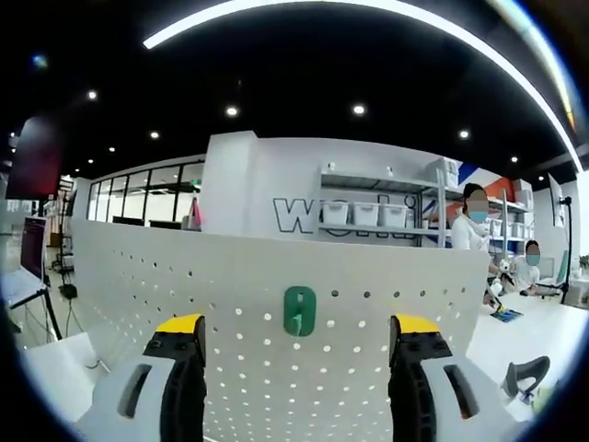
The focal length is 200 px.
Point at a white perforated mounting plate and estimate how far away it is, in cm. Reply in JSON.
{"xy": [276, 304], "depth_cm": 14.7}
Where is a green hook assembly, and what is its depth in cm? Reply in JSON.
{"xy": [299, 310], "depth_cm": 14.4}
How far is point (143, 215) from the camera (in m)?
3.401
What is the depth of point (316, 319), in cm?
14.3
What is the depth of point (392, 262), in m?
0.138
